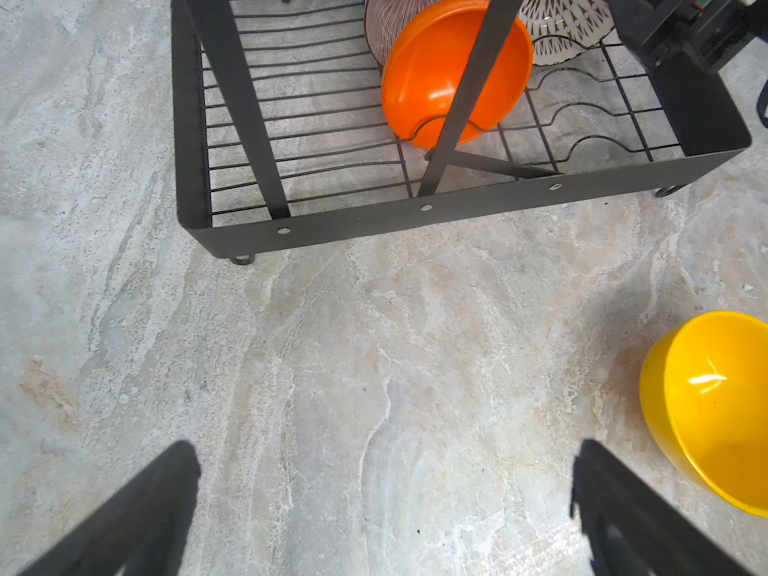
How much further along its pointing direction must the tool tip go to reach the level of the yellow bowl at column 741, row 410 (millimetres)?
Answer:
131 millimetres.
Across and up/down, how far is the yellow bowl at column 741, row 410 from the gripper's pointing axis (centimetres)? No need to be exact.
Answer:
Right 26 centimetres / down 14 centimetres.
